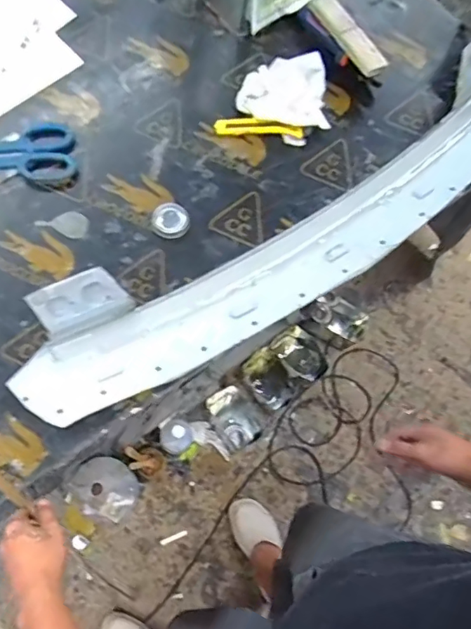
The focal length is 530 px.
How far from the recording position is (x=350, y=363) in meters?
1.59

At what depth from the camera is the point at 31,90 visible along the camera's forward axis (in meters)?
0.81

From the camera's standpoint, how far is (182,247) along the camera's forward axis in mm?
748

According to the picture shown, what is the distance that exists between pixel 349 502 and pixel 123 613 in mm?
677

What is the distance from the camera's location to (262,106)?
0.83m

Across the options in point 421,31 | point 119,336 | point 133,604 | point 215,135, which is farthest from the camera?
point 133,604

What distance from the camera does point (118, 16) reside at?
908mm

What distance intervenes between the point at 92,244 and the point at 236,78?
1.196 feet

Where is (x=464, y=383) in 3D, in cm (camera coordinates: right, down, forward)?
(66.1, 20.9, 161.6)

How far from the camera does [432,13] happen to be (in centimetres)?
92.4

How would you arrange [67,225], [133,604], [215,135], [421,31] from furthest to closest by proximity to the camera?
[133,604], [421,31], [215,135], [67,225]

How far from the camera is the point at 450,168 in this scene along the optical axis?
2.687 feet

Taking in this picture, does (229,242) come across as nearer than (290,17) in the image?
Yes

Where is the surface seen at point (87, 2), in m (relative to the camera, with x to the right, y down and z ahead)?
(-0.254, -0.523, 0.906)

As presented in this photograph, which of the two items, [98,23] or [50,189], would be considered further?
[98,23]

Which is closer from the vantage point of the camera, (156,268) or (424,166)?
(156,268)

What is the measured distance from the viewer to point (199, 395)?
144.9cm

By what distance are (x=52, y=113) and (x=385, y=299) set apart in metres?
1.18

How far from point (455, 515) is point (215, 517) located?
65.9cm

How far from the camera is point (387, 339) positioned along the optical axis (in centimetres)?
163.9

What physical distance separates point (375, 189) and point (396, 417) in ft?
3.14

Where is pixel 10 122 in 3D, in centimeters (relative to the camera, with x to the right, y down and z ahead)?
(-34.5, -29.0, 79.2)

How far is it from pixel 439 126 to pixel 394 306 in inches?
35.77
